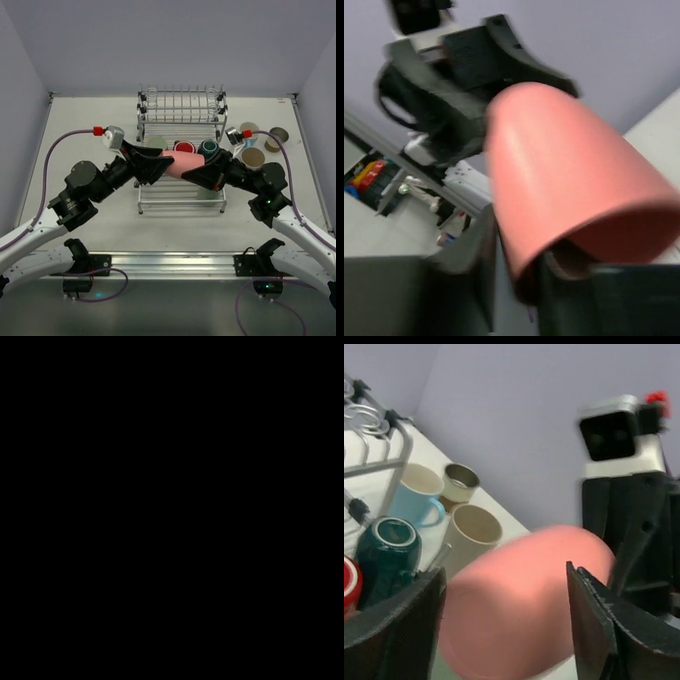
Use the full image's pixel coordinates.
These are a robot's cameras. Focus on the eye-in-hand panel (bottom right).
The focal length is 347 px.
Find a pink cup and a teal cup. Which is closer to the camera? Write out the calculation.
Pink cup: pixel (520, 602), depth ≈ 14.9 cm
Teal cup: pixel (389, 554), depth ≈ 38.8 cm
Comparison: 14.9 < 38.8
Answer: pink cup
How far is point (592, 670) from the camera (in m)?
0.105
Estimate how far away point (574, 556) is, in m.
0.188
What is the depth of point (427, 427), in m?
0.956
